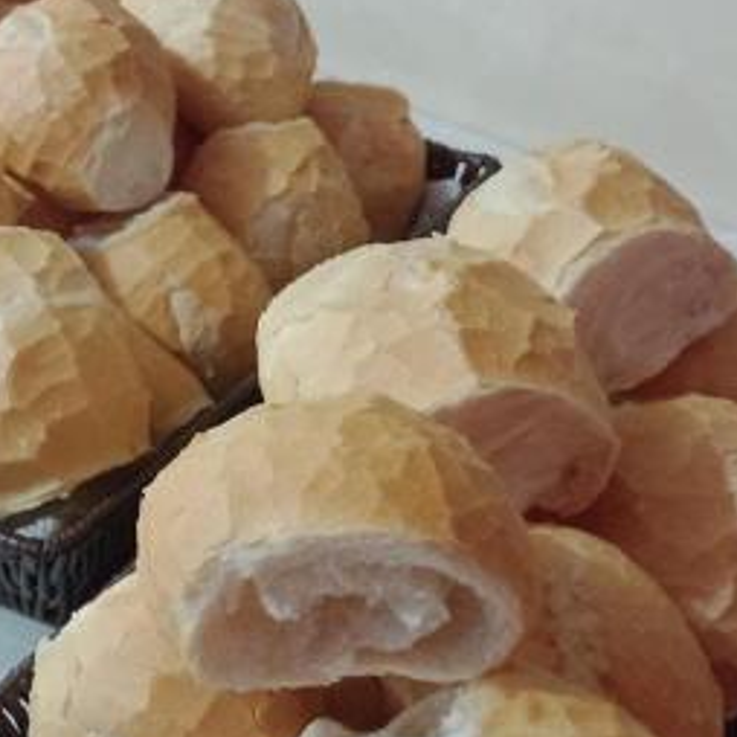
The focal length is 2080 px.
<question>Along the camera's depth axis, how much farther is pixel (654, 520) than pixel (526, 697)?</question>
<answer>3.9 in.</answer>
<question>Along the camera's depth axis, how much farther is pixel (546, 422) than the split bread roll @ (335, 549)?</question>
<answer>3.6 in.</answer>
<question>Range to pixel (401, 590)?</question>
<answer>16.5 in.</answer>
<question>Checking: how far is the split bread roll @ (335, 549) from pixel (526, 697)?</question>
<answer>2.1 in.</answer>
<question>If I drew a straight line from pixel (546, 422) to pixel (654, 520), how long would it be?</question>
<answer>1.8 in.</answer>
